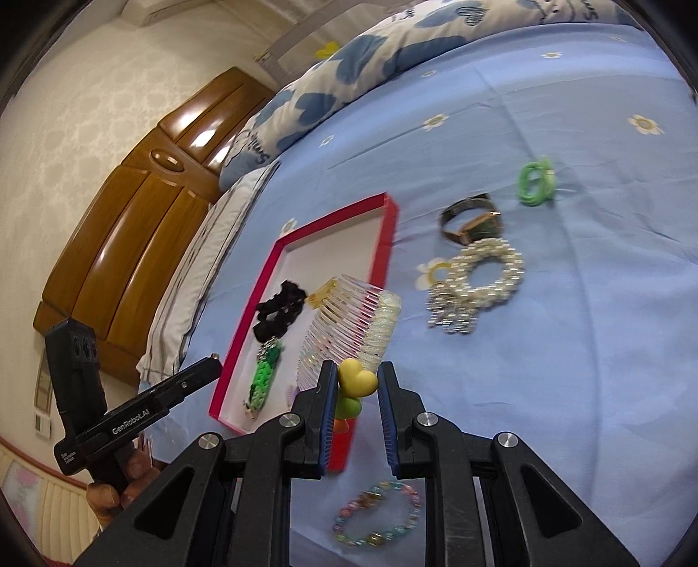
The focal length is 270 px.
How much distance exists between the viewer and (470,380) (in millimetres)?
160

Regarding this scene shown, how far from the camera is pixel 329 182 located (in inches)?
18.11

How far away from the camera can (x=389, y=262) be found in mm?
268

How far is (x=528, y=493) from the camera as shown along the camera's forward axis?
46 mm

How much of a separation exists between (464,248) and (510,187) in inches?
3.33

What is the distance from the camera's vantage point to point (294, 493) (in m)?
0.186

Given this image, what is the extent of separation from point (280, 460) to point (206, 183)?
126.3 centimetres

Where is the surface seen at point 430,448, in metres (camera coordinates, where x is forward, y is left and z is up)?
(0.067, -0.022, -0.043)

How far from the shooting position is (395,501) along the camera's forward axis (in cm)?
13.9

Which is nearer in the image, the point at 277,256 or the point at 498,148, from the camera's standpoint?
the point at 498,148

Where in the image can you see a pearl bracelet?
(484, 272)

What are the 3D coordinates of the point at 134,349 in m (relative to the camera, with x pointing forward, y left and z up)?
(0.720, 0.802, -0.180)

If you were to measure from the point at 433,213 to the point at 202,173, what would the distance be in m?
1.157

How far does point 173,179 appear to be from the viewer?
2.875 ft

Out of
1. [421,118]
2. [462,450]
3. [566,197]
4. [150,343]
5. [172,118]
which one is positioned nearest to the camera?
[462,450]

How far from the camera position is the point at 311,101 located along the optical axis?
2.241 feet

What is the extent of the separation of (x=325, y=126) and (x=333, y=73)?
195 mm

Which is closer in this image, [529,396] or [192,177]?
[529,396]
